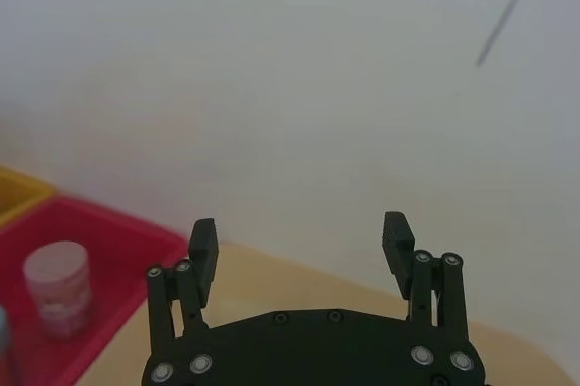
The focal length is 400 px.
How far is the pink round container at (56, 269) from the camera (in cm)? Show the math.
Real size ~ 8.8 cm
Opposite edges: (54, 243), (62, 337)
Size in the image = sqrt((62 - 54)**2 + (337 - 243)**2) = 94 px
Depth = focal length * real size / size in the image = 400 * 8.8 / 94 = 37.4 cm
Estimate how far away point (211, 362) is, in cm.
10.2
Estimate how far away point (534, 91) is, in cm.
26.0
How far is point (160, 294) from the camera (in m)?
0.14
